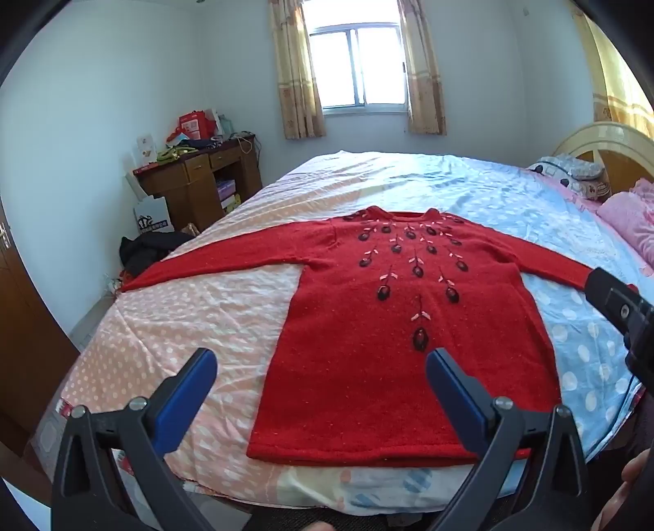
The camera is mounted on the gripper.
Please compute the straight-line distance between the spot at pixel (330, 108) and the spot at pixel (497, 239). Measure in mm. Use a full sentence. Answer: Between the spot at pixel (330, 108) and the spot at pixel (497, 239), the distance is 2096 mm.
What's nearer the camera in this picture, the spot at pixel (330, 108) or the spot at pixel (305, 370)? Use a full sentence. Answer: Of the spot at pixel (330, 108) and the spot at pixel (305, 370), the shallower in depth is the spot at pixel (305, 370).
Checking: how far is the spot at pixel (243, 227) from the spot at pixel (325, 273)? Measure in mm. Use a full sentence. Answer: The spot at pixel (243, 227) and the spot at pixel (325, 273) are 260 mm apart.
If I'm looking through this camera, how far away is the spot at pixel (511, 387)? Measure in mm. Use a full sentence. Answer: In this image, the depth of the spot at pixel (511, 387) is roughly 180 mm.
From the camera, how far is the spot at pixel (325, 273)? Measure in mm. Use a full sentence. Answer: Measured from the camera, the spot at pixel (325, 273) is 346 mm away.
